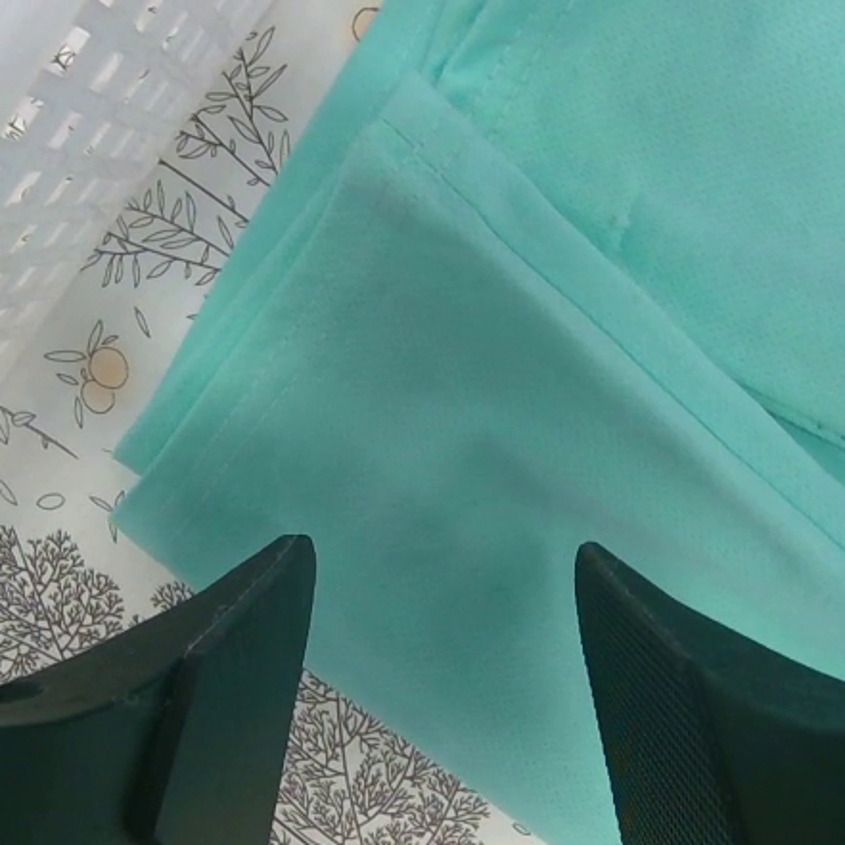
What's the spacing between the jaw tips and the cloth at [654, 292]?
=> About 69 mm from the cloth at [654, 292].
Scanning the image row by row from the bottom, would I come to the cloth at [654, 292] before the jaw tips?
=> No.
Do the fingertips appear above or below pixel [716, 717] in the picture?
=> In the picture, the fingertips are above pixel [716, 717].
